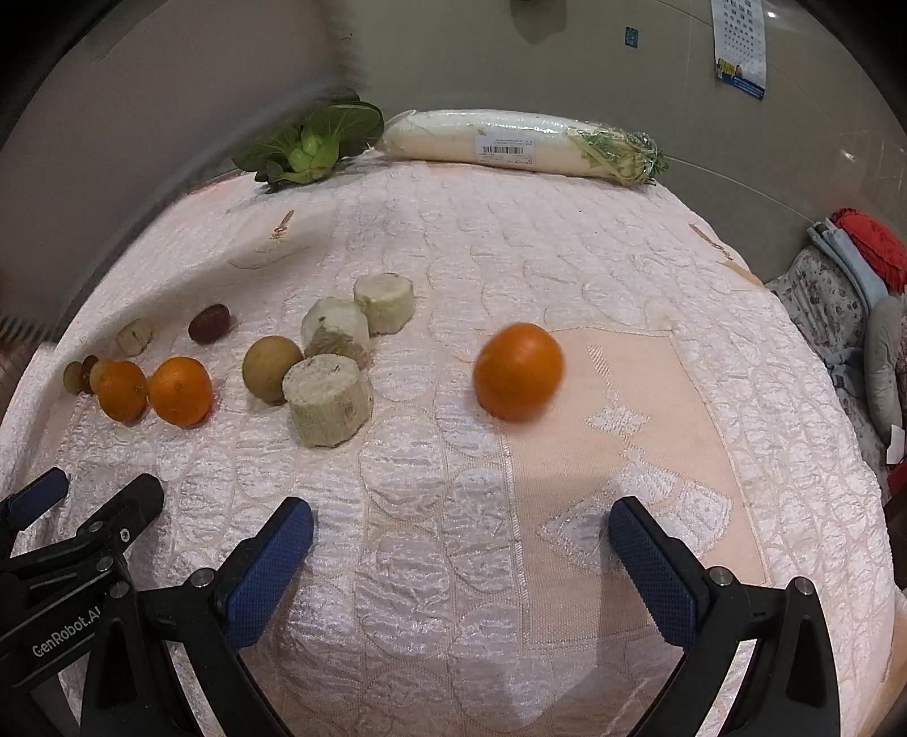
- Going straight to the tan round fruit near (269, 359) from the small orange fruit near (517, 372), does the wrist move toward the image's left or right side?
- left
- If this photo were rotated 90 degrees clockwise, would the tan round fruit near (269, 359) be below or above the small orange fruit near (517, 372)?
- above
